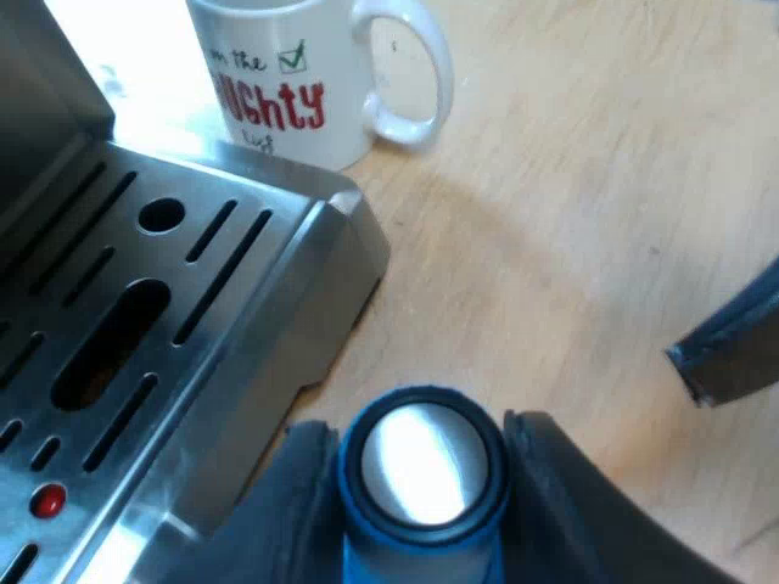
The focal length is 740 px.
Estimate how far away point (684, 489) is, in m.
0.268
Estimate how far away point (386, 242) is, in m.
0.319
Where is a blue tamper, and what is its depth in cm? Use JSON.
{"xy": [414, 469], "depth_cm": 10.4}
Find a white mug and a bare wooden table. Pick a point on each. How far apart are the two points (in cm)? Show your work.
White mug: pixel (300, 74), depth: about 32.6 cm
Bare wooden table: pixel (584, 219), depth: about 34.9 cm
Offset in the image plane: about 14.4 cm
Depth offset = 34.9 - 32.6 = 2.3 cm
Total distance = sqrt(offset in the image plane^2 + depth offset^2) = sqrt(14.4^2 + 2.3^2) = 14.6 cm
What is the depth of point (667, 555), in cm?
7.6
